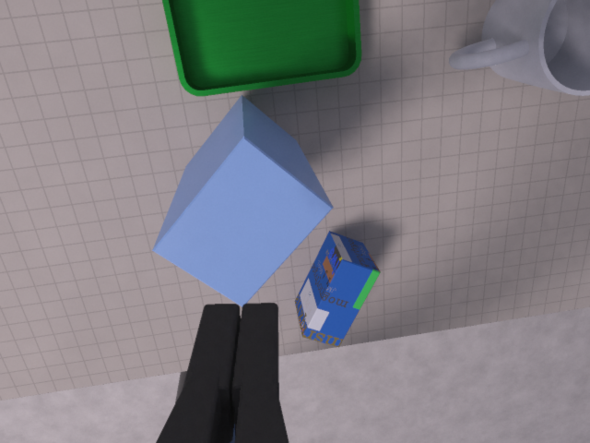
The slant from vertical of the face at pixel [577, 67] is 3°.
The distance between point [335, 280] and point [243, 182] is 16 centimeters.
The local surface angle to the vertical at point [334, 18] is 90°.
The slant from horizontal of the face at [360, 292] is 0°.
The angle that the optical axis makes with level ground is 66°.
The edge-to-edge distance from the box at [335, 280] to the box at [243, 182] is 7 centimeters.
